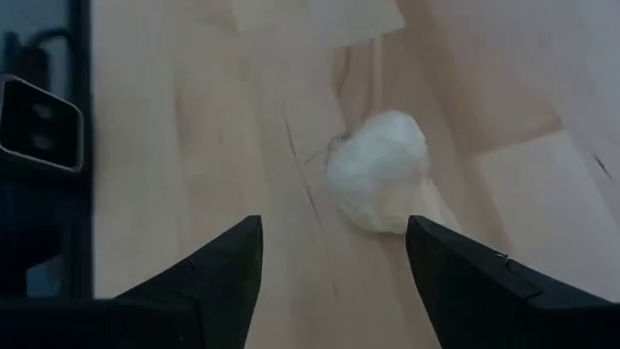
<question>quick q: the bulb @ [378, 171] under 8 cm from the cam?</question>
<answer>No.</answer>
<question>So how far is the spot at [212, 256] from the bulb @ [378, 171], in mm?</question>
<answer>Roughly 71 mm.</answer>
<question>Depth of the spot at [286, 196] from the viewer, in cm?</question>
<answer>Roughly 16.5 cm from the viewpoint.</answer>
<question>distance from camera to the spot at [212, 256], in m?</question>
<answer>It's roughly 0.075 m from the lens.</answer>
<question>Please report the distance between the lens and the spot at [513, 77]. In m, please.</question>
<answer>Close to 0.159 m.</answer>
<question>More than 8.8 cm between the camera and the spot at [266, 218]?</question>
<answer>Yes.</answer>
